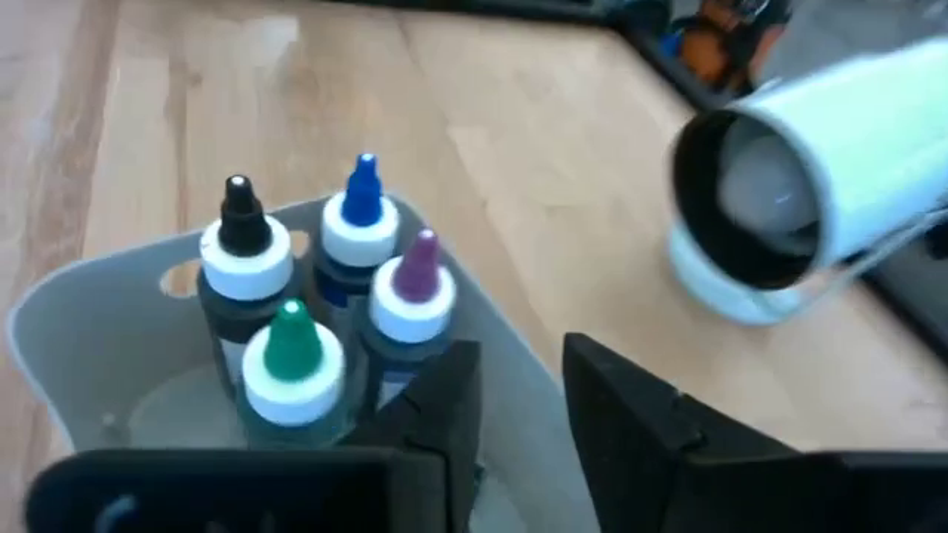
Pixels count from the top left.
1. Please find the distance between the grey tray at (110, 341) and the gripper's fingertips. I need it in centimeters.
approx. 16.1 cm
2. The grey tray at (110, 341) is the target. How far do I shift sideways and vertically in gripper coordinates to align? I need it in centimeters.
14.6 cm to the left and 3.1 cm down
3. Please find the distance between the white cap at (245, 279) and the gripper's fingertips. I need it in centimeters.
approx. 9.5 cm
